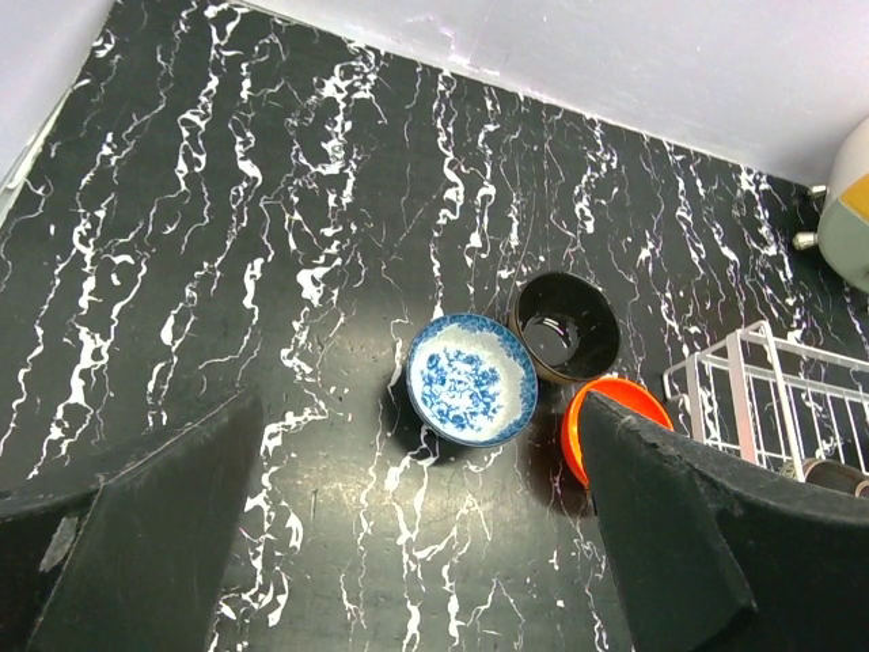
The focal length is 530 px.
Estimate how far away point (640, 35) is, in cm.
63.5
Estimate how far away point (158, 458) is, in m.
0.094
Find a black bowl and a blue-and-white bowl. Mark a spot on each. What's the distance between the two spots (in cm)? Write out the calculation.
Black bowl: pixel (562, 318), depth ≈ 53.9 cm
Blue-and-white bowl: pixel (471, 383), depth ≈ 49.3 cm
Difference in the image plane ≈ 11.4 cm
Depth difference = 53.9 - 49.3 = 4.6 cm
Distance = √(difference in the image plane² + depth difference²) = √(11.4² + 4.6²) = 12.3 cm
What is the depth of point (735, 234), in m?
0.717
